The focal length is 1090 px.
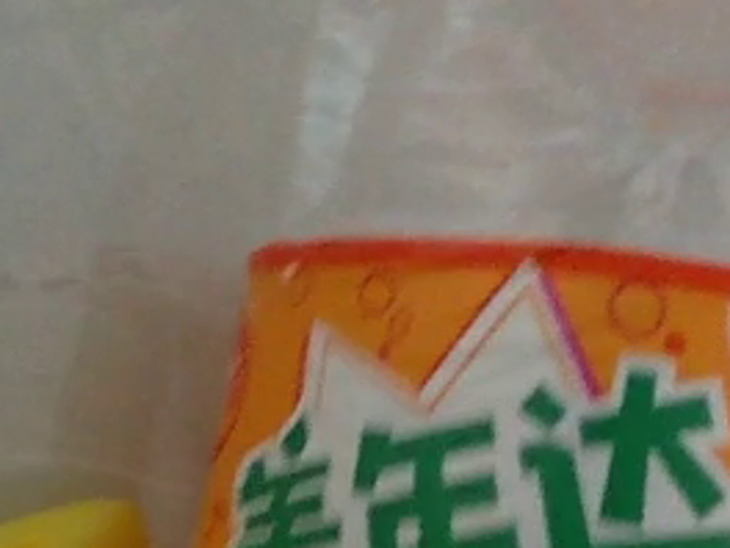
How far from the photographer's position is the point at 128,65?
0.327 ft

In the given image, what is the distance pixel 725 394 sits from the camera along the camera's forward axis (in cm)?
6.2

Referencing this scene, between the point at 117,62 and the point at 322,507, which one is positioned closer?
the point at 322,507

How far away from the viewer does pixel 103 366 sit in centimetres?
10.0

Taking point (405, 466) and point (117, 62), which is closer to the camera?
point (405, 466)

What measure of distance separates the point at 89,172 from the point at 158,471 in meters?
0.03

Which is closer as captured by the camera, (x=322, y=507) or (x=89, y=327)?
(x=322, y=507)

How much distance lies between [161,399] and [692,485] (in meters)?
0.06

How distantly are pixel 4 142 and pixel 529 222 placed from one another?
1.98 inches

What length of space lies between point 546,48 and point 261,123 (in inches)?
1.47

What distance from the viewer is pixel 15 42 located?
0.10 m

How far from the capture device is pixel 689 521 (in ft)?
0.20

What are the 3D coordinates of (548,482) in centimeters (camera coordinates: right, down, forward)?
(1.0, 1.2, 6.1)

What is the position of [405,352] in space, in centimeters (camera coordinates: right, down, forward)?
(0.2, 0.5, 6.6)

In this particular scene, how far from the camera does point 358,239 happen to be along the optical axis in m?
0.07

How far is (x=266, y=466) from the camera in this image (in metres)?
0.07

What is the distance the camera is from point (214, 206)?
104 mm

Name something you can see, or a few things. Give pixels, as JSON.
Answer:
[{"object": "orange-label bottle", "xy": [582, 170]}]
